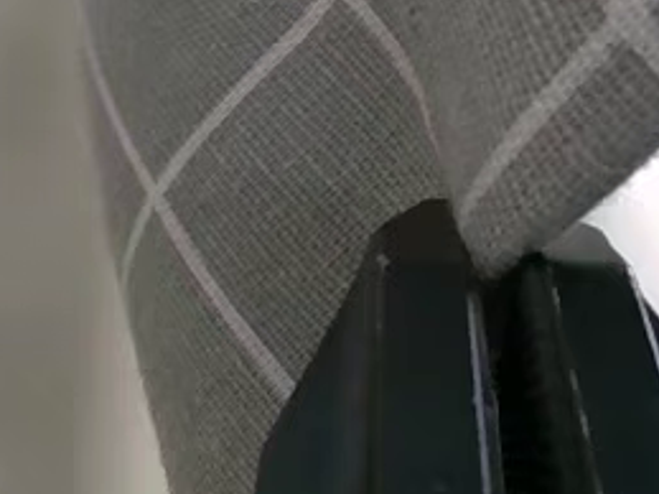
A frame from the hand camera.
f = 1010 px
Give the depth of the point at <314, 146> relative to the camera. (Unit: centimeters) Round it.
Somewhere near 11 centimeters.
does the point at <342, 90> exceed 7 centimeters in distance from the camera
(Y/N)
Y
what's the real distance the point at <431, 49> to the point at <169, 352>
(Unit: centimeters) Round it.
I'd say 6 centimeters.
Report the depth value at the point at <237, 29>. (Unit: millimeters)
Looks like 122 millimeters.
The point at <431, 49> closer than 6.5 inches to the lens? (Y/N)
Y
